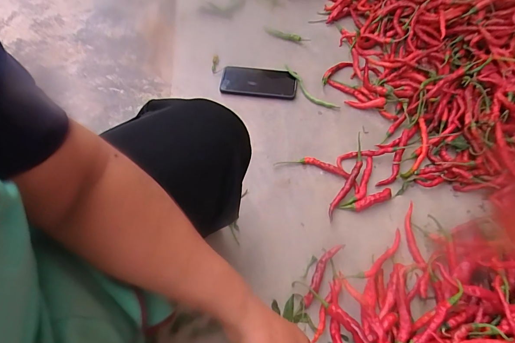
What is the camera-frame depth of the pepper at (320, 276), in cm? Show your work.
Opposite edges: (339, 245), (305, 307)
True size parallel to the image plane ≈ 10.8 cm
Size in pixels = √((339 − 305)² + (307 − 245)²) = 71 px
Focal length ≈ 340 px
Distance from the camera = focal length × true size / size in pixels = 340 × 10.8 / 71 = 51.7 cm
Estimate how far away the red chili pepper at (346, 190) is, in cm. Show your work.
Opposite edges: (362, 161), (328, 216)
True size parallel to the image plane ≈ 11.2 cm
Size in pixels = √((362 − 328)² + (216 − 161)²) = 65 px
Distance from the camera = focal length × true size / size in pixels = 340 × 11.2 / 65 = 58.6 cm
